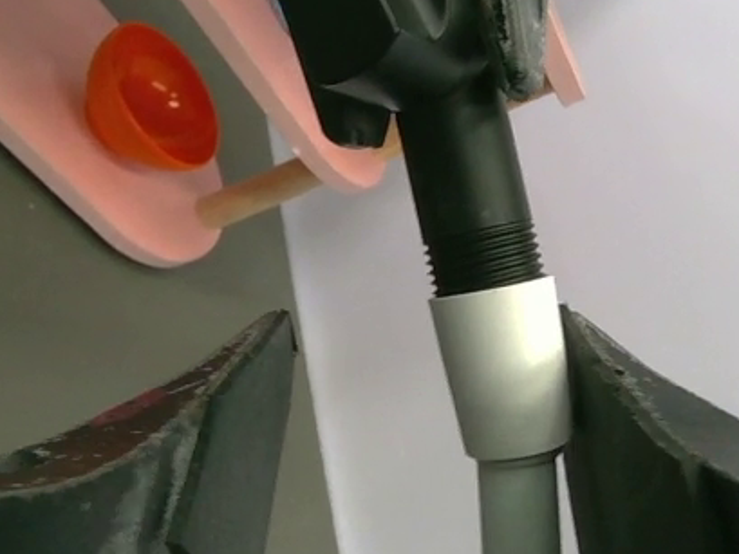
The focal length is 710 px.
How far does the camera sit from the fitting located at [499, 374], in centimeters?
11.3 cm.
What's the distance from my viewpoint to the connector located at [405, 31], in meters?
0.095 m.
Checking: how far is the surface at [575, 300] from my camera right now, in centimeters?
67.7 cm.
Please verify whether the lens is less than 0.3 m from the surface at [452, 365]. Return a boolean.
True
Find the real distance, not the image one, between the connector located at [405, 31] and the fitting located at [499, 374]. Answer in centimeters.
5.5 cm.
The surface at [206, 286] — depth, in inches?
25.3 in.
